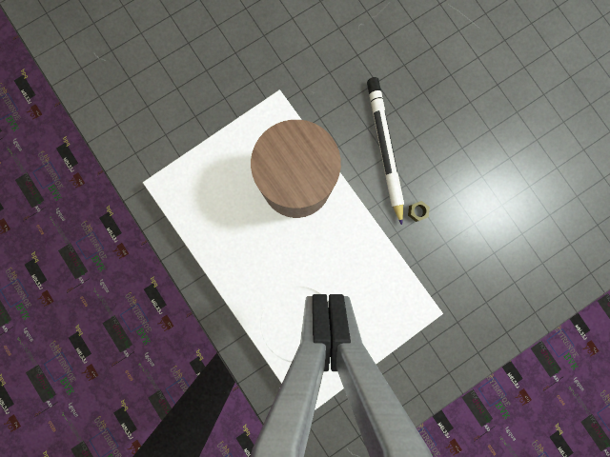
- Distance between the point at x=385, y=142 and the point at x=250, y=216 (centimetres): 11.0cm
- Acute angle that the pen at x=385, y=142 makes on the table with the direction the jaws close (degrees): 79 degrees
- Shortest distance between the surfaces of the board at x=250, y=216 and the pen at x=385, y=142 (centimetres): 1.6cm
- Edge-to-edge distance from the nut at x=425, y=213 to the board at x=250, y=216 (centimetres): 2.6cm
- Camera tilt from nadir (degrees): 4 degrees
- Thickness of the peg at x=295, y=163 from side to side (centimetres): 4.8cm
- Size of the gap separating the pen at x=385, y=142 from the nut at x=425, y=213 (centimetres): 0.5cm
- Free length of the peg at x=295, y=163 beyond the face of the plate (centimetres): 5.0cm
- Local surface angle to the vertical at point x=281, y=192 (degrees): 90 degrees
